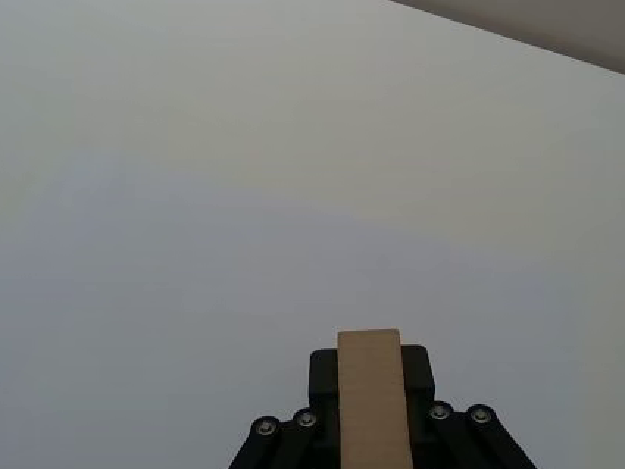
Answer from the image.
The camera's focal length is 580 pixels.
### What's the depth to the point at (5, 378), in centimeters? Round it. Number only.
20

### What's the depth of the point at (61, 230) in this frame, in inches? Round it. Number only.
9

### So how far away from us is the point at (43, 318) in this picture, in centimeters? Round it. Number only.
21

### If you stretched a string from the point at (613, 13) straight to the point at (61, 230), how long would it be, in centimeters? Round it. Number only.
30

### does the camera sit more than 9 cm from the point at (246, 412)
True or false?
True.

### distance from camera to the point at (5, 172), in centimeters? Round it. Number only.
24

